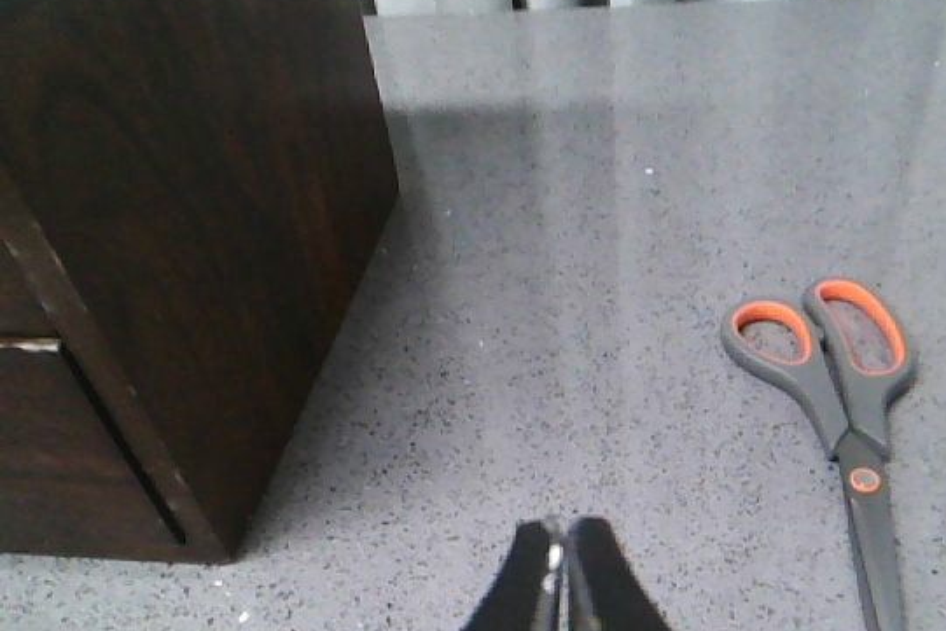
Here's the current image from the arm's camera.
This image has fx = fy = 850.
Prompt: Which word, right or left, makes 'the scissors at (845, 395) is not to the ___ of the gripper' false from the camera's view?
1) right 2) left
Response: 1

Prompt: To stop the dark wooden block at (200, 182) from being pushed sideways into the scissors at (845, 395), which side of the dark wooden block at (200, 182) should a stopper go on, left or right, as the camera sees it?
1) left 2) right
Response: 2

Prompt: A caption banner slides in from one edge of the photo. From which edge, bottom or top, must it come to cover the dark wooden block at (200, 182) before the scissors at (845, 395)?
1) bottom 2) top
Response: 2

